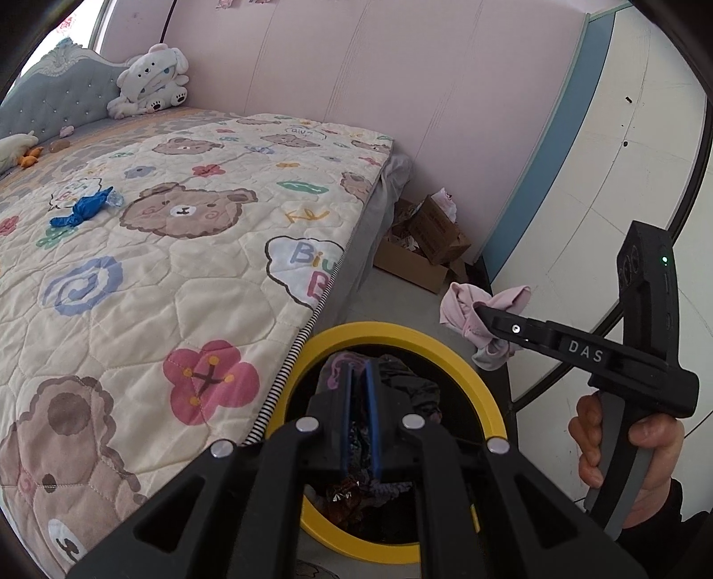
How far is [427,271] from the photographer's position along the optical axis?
1.42 meters

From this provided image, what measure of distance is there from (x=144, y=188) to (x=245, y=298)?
380mm

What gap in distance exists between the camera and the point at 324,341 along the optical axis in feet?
0.96

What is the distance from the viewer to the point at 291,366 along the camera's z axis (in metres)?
0.24

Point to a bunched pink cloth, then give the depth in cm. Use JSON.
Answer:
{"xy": [472, 311], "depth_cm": 19.4}

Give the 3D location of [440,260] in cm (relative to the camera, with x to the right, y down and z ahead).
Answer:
(44.4, -22.7, 140.6)

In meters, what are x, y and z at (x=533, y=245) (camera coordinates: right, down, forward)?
(0.780, -0.255, 1.013)

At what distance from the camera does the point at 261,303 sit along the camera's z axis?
27.8 centimetres

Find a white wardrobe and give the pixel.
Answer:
(601,187)

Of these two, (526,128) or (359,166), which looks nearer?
(359,166)

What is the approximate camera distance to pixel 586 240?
2.109 ft

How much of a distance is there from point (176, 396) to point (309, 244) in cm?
26.7

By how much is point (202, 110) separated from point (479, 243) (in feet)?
7.11

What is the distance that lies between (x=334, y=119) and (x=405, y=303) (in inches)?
46.29

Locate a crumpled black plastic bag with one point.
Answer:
(410, 382)

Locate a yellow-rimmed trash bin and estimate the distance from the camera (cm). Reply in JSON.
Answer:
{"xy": [463, 374], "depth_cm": 33.0}

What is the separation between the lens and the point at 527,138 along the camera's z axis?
1.13 meters

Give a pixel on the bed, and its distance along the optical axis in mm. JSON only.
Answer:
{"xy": [178, 249], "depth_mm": 287}

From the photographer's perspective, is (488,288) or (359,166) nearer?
(359,166)

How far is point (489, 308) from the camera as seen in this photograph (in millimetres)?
184

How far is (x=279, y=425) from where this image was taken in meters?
0.21

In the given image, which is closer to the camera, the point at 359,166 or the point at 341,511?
the point at 341,511

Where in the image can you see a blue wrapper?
(82, 209)
